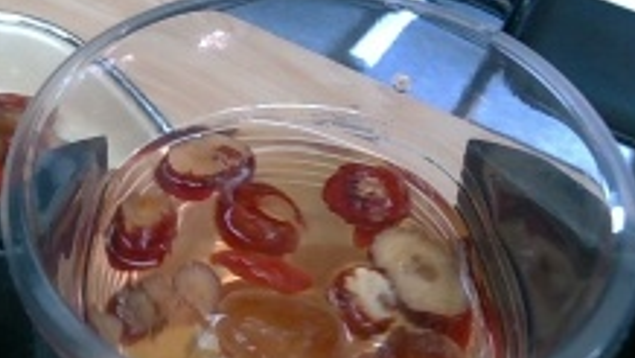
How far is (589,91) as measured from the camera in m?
0.92

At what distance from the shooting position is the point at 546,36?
39.53 inches

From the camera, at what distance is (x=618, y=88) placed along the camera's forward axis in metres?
0.94

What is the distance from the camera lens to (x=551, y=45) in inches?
38.92
